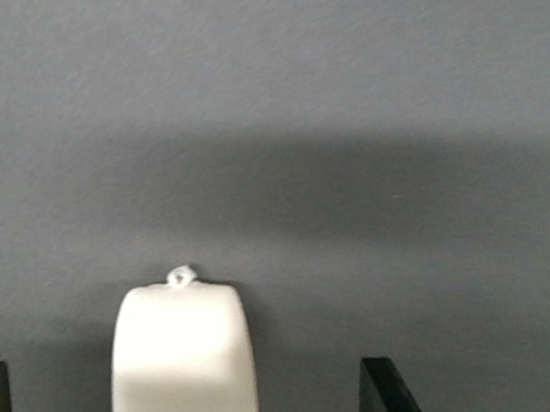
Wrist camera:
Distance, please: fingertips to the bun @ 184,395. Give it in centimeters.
1.1 centimeters
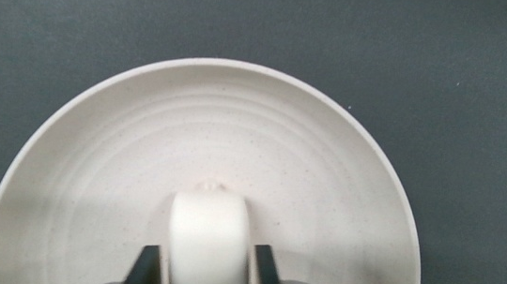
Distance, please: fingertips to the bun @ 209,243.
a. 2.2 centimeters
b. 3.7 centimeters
a
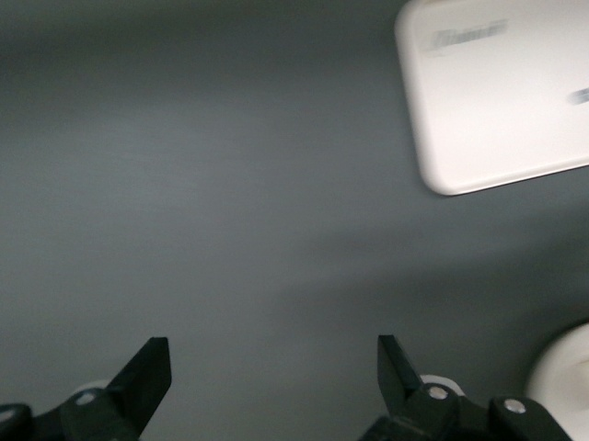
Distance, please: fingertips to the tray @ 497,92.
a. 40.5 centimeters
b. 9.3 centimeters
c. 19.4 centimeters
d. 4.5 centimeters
a
